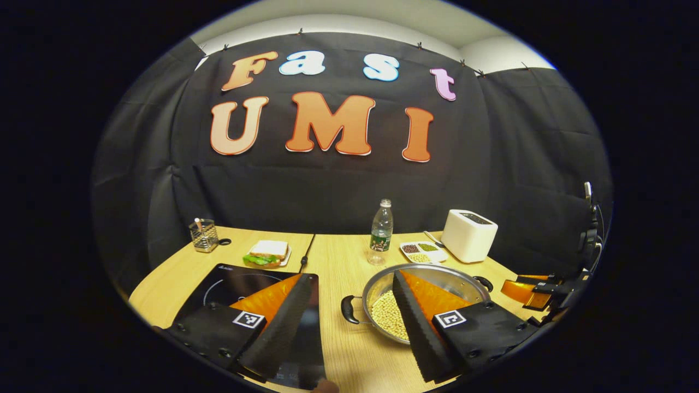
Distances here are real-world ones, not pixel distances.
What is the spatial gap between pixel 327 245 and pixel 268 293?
591 mm

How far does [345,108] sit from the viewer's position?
0.683 metres

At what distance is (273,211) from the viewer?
779 mm

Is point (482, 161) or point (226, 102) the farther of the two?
point (482, 161)

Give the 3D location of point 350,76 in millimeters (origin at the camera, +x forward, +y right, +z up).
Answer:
(637, 7, 658)

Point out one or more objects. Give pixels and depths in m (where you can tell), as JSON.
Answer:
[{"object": "pot", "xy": [388, 314]}, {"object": "induction cooktop", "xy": [229, 284], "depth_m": 0.286}, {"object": "water bottle", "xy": [380, 232]}, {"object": "plate", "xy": [286, 257], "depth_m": 0.526}, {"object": "wire holder", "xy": [204, 236]}, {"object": "bench", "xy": [339, 349]}]

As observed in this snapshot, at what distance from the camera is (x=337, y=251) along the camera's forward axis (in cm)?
63.3

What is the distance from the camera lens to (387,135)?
739 mm

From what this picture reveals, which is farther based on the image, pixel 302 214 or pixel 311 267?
pixel 302 214

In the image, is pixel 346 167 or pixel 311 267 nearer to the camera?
pixel 311 267

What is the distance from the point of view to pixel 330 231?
84.1cm

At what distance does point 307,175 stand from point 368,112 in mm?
430

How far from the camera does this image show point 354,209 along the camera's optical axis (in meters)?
0.821

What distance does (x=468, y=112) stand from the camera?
2.401 ft

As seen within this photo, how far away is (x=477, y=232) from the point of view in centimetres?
44.9

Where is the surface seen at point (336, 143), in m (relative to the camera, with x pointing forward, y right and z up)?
(0.728, -0.058, 0.273)

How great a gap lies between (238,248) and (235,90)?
852mm

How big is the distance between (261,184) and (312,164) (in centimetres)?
26.4
